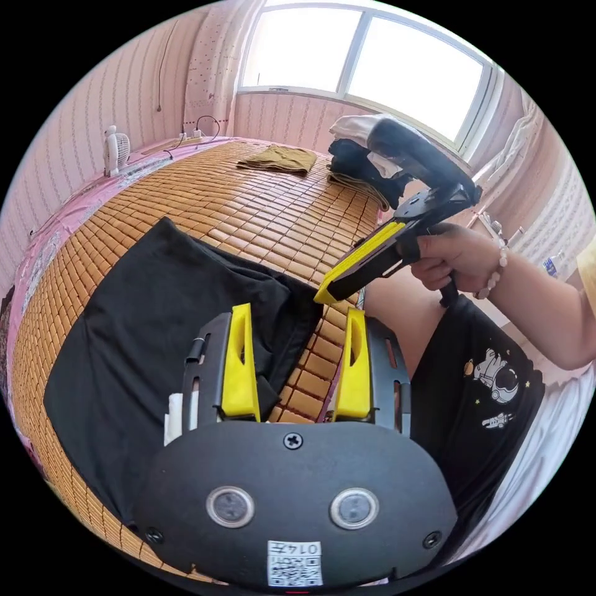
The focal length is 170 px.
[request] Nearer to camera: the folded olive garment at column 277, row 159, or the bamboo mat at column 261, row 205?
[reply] the bamboo mat
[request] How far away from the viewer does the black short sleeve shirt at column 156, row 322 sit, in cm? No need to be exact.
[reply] approx. 18 cm
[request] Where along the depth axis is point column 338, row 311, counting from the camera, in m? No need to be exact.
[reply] approx. 0.25 m
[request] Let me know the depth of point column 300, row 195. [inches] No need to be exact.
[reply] approx. 16 in
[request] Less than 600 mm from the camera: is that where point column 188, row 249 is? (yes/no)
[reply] yes
